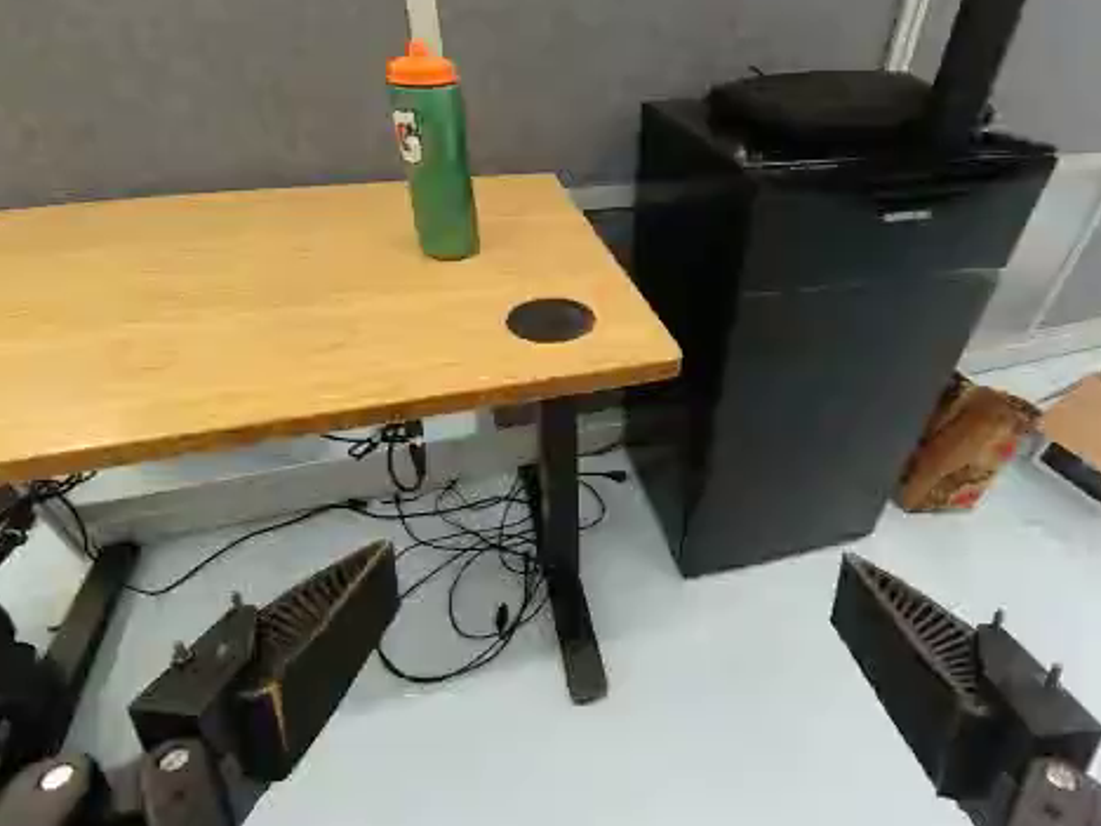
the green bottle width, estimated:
0.076 m
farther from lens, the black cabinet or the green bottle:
the black cabinet
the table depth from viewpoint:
0.591 m
